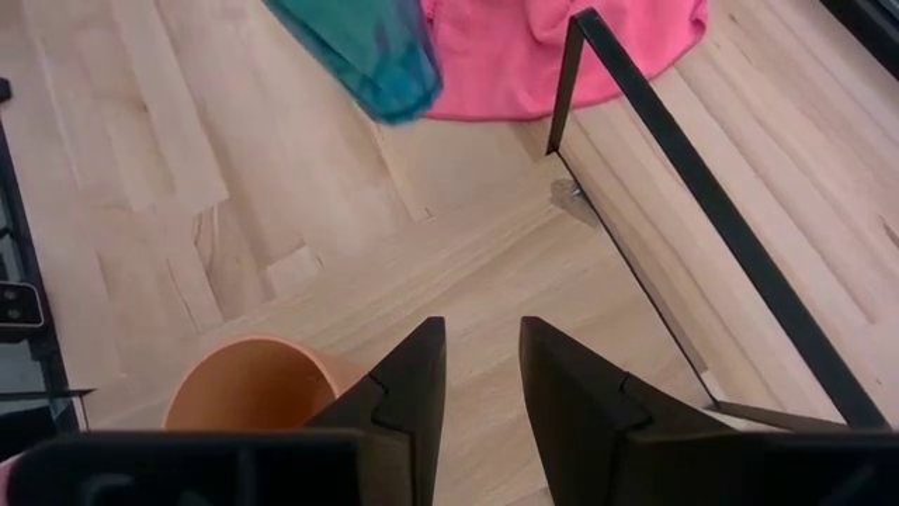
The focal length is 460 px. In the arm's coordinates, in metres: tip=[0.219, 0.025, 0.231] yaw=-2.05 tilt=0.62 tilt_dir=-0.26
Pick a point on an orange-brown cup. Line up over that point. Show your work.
Orange-brown cup: pixel (263, 381)
Where the gripper would land: (508, 357)
Offset right in the image ≈ -0.134 m
Offset up in the image ≈ -0.016 m
Image right, in the arm's axes = (cos(yaw), sin(yaw)) = (cos(-2.05), sin(-2.05)) = (-0.461, -0.887)
Image up, in the arm's axes = (-sin(yaw), cos(yaw)) = (0.887, -0.461)
Move = offset right × image right + offset up × image up = -0.134 × (-0.461, -0.887) + (-0.016) × (0.887, -0.461) = (0.048, 0.126) m
New position = tip + move = (0.219, 0.025) + (0.048, 0.126) = (0.267, 0.151) m
Distance to move = √(0.048² + 0.126²) = 0.135 m
Lined up to begin with (within 0.02 m)? 0.135 ≥ 0.02, so no
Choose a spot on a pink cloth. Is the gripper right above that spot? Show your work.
Pink cloth: pixel (497, 35)
Where the gripper would land: (508, 357)
Offset right in the image ≈ -0.002 m
Offset up in the image ≈ 0.282 m
Image right, in the arm's axes = (cos(yaw), sin(yaw)) = (cos(-2.05), sin(-2.05)) = (-0.461, -0.887)
Image up, in the arm's axes = (-sin(yaw), cos(yaw)) = (0.887, -0.461)
Move = offset right × image right + offset up × image up = -0.002 × (-0.461, -0.887) + 0.282 × (0.887, -0.461) = (0.251, -0.128) m
New position = tip + move = (0.219, 0.025) + (0.251, -0.128) = (0.470, -0.103) m
Distance to move = √(0.251² + (-0.128)²) = 0.282 m
Lined up (within 0.02 m)? 0.282 ≥ 0.02, so no
